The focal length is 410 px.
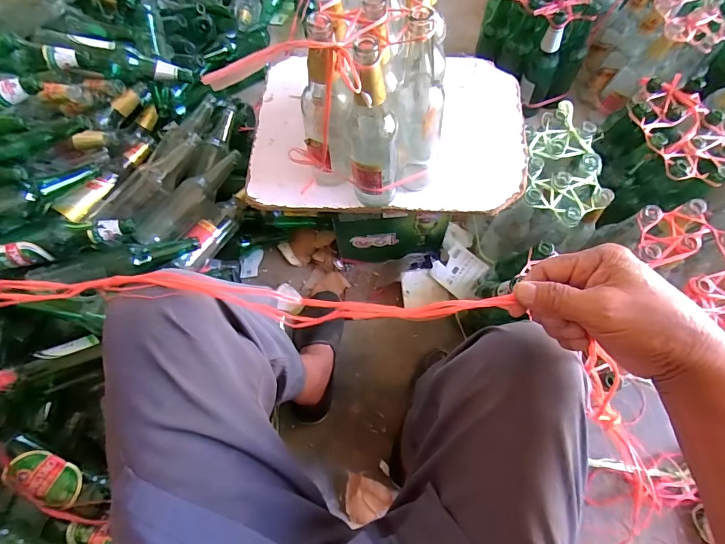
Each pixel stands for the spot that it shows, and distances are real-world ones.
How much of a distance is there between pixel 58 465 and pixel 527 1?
3.807 feet

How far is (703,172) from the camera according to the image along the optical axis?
0.69m

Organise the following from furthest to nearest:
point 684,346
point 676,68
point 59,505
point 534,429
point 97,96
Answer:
point 676,68 → point 97,96 → point 59,505 → point 534,429 → point 684,346

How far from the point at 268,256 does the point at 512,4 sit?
0.78 m

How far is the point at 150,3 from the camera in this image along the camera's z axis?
858mm

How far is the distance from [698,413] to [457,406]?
17.6cm

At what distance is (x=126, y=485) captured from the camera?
1.120 ft

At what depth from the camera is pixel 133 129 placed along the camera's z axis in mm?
816

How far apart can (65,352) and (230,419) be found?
43.6 cm

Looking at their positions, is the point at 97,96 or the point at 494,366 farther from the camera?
the point at 97,96

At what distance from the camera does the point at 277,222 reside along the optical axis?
2.943ft

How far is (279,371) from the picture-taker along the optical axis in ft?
1.73

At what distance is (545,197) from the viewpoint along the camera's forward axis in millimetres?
685

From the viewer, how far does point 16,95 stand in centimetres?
60.8

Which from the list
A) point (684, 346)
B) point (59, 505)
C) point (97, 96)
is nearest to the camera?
point (684, 346)

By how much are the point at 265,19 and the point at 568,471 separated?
1272 millimetres

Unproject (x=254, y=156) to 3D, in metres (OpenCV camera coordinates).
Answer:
(-0.181, -0.194, 0.684)

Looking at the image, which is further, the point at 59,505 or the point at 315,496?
the point at 59,505

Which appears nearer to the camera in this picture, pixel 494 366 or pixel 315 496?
pixel 494 366

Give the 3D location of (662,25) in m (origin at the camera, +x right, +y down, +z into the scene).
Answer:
(0.596, -0.489, 0.807)

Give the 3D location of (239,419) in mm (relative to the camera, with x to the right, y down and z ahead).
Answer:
(-116, 140, 385)

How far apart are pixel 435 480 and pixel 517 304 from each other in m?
0.20

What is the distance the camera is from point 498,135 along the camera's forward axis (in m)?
0.68
